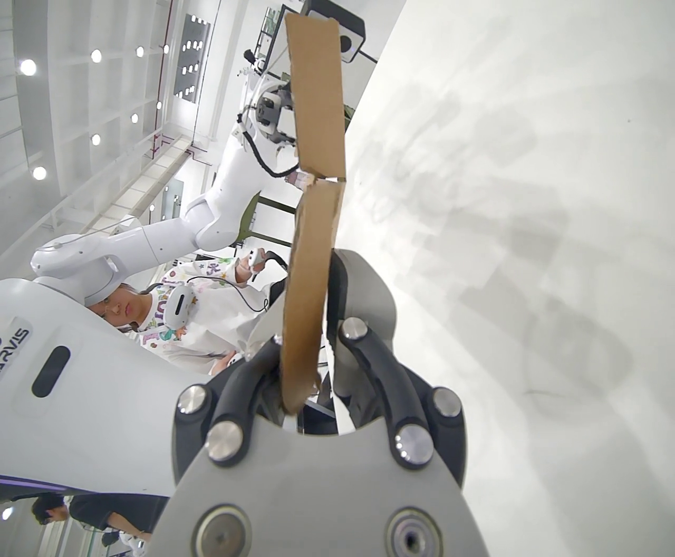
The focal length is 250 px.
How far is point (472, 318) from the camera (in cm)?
22.3
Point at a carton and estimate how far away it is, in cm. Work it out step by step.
Pixel: (313, 157)
Edges: (311, 394), (316, 19)
Apparent size = sqrt((316 - 311)**2 + (394 - 19)**2) = 375 px
Real size ~ 12.8 cm
Distance from the camera = focal length * real size / apparent size = 250 * 12.8 / 375 = 8.5 cm
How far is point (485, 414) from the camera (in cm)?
19.0
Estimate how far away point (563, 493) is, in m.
0.132
